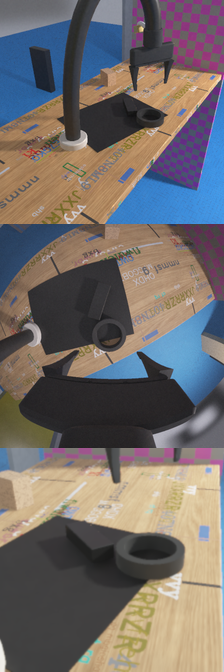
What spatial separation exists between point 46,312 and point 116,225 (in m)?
0.352

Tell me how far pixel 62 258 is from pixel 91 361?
375 mm

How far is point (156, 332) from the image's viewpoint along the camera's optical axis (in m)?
0.317

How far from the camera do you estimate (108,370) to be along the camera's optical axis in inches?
52.03

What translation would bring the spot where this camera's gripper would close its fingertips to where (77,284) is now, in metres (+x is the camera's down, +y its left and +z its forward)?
(-0.186, 0.097, 0.081)

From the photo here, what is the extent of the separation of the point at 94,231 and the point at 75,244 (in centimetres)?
8.6

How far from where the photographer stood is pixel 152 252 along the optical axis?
237 millimetres

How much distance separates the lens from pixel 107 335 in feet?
1.012

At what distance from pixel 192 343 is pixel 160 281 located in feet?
5.425

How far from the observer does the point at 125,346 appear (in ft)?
1.063

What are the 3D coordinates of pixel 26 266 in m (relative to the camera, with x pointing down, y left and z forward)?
(-0.270, 0.334, 0.213)

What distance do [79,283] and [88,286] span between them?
0.099 ft

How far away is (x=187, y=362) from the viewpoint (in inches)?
55.83

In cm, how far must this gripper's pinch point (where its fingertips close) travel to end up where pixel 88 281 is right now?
21.9

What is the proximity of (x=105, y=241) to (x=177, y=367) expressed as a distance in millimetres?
1890

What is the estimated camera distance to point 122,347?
325 mm

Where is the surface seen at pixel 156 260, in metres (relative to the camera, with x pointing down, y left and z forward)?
(-0.260, -0.154, 0.247)

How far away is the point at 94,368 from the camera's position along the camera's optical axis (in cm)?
34.1

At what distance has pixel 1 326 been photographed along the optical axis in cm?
26.3

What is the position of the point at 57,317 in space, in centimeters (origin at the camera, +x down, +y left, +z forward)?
(-6.0, 17.4, 28.1)

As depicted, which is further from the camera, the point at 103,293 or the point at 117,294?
the point at 117,294

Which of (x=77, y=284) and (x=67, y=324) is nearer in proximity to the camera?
(x=77, y=284)

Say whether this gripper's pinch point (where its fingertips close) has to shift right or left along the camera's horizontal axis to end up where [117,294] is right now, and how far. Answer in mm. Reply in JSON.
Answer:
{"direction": "right", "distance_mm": 24}
